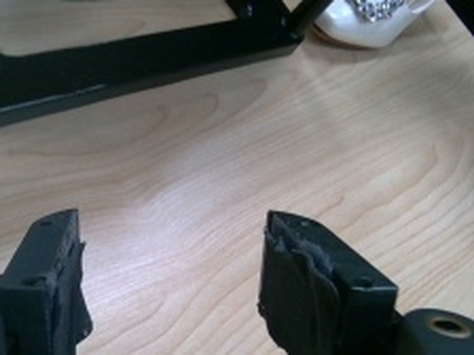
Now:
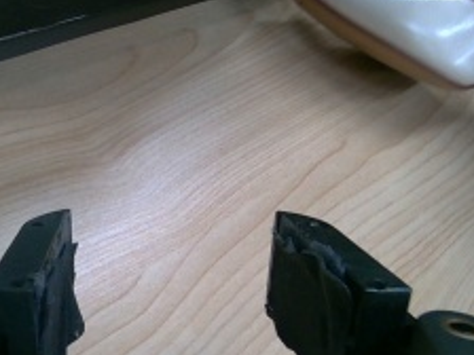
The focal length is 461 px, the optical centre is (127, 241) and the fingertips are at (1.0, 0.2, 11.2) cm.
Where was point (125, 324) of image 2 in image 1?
[148, 343]
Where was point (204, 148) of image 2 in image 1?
[220, 197]
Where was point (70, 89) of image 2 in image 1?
[110, 140]
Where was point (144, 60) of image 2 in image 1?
[172, 118]
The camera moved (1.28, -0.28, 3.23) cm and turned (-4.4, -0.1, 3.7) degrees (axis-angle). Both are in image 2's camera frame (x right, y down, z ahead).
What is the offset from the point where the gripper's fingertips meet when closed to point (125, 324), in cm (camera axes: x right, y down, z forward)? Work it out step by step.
Match in image 1: (148, 343)
Lens distortion: small
With the camera's turn undone = (148, 343) rotated by (4.4, 0.1, -3.7) degrees = (154, 305)
Shift in x = 154 - 125 = 29 px
Pixels from centre = 154 - 127 = 27 px
Depth = (focal length × move right - pixels from centre × move ahead) / shift = (461 × 1.28 - 27 × 3.23) / 29 = (590.08 - 87.21) / 29 = 502.87 / 29 = 17.3 cm
Right of the camera = (x - centre x) × depth / focal length = (125 - 127) × 17.3 / 461 = -0.1 cm
Down from the camera = (y - centre y) × depth / focal length = (324 - 241) × 17.3 / 461 = 3.1 cm
Offset = (right, down, depth) - fingertips = (-0.1, 3.1, 17.3) - (1.0, 0.2, 11.2) = (-1.1, 2.9, 6.1) cm
Between the fingers? no
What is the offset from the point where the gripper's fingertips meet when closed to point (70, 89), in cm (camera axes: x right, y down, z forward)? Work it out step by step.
Match in image 1: (110, 140)
Lens distortion: small
With the camera's turn undone = (110, 140) rotated by (4.4, 0.1, -3.7) degrees = (103, 104)
Shift in x = 103 - 70 = 33 px
Pixels from centre = 103 - 127 = -24 px
Depth = (focal length × move right - pixels from centre × move ahead) / shift = (461 × 1.28 - (-24) × 3.23) / 33 = (590.08 - (-77.52)) / 33 = 667.6 / 33 = 20.2 cm
Right of the camera = (x - centre x) × depth / focal length = (70 - 127) × 20.2 / 461 = -2.5 cm
Down from the camera = (y - centre y) × depth / focal length = (89 - 241) × 20.2 / 461 = -6.7 cm
Offset = (right, down, depth) - fingertips = (-2.5, -6.7, 20.2) - (1.0, 0.2, 11.2) = (-3.5, -6.9, 9.0) cm
Between the fingers? no
